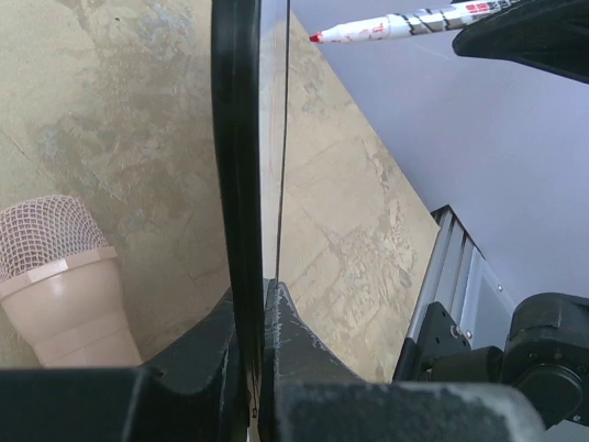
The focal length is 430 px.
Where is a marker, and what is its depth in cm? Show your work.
Pixel: (451, 17)
Endpoints: (311, 40), (505, 8)
Span in the image = sqrt((505 - 311)^2 + (40 - 8)^2) = 197 px
Actual span ≈ 8.0 cm
Distance from the camera = focal length * actual span / span in the image = 430 * 8.0 / 197 = 17.5 cm
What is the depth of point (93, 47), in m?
0.274
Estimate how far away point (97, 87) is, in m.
0.264
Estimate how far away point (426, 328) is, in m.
0.413
